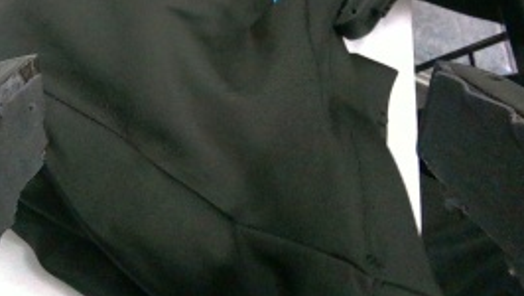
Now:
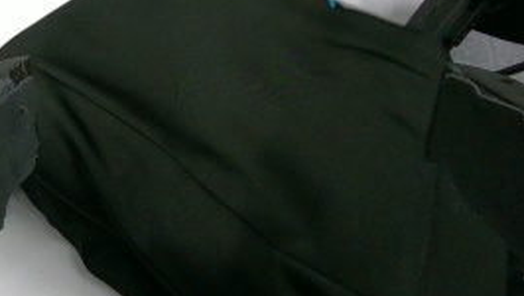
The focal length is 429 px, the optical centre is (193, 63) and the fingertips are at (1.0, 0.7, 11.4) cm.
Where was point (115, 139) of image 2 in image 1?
[66, 126]
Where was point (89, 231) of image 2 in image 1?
[43, 230]
